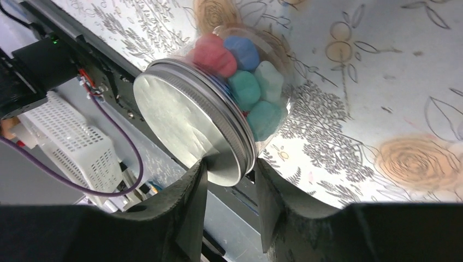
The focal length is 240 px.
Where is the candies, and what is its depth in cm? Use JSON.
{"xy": [245, 87], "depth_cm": 12.1}
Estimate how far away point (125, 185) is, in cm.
82.1
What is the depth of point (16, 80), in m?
0.297
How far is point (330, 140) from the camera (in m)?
0.158
